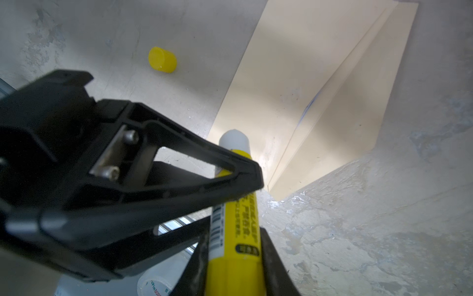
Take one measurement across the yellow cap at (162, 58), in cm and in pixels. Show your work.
Physical span: about 2.5 cm
Edges: (159, 70), (166, 50)
Span in the image = sqrt((166 - 159)^2 + (70 - 50)^2) = 21 px
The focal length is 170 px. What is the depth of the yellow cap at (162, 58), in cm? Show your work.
Depth = focal length * physical span / span in the image = 170 * 2.5 / 21 = 20.2 cm
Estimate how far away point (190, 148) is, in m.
0.097
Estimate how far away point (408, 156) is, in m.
0.172
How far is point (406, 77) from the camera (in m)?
0.160
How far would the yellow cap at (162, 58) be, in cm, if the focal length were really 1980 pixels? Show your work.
Depth = focal length * physical span / span in the image = 1980 * 2.5 / 21 = 235.7 cm
